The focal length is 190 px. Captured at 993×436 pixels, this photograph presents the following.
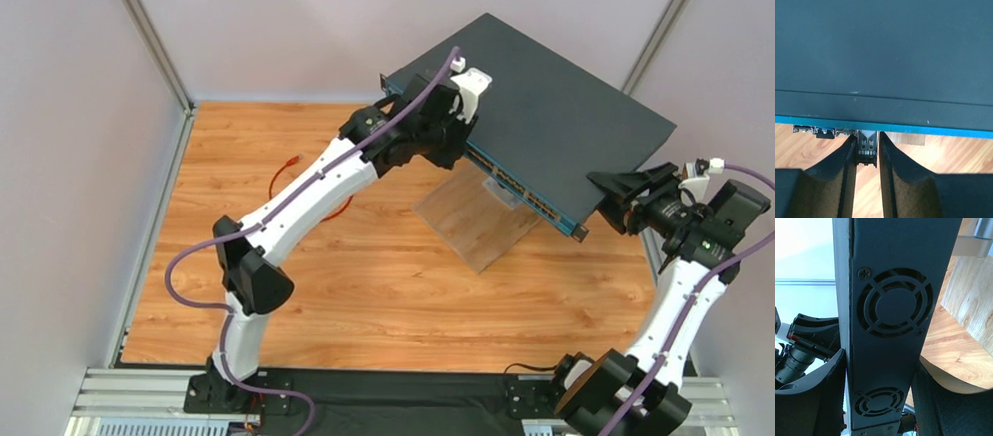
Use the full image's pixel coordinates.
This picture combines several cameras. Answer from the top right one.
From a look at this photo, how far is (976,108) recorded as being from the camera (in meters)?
0.118

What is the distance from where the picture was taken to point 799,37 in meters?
0.111

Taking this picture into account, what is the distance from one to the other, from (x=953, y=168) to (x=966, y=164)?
33 mm

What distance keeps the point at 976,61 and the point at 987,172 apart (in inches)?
15.99

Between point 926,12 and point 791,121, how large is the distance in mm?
109

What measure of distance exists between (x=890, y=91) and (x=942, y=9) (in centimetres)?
6.2

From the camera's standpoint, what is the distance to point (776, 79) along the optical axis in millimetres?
109

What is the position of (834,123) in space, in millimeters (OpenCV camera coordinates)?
(-31, 9, 111)

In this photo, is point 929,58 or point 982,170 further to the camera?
point 982,170

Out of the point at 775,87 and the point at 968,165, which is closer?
the point at 775,87

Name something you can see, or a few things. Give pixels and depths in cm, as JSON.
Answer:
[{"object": "plug", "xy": [867, 150], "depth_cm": 12.4}]

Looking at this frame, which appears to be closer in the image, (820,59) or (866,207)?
(820,59)

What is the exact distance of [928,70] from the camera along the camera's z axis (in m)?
0.117

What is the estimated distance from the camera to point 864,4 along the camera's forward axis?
0.381ft

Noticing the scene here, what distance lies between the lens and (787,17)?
4.38 inches

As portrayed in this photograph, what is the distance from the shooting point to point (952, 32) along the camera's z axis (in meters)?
0.120

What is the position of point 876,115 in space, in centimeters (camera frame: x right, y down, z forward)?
(-0.5, 0.4, 11.3)

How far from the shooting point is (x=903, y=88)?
11.5 cm
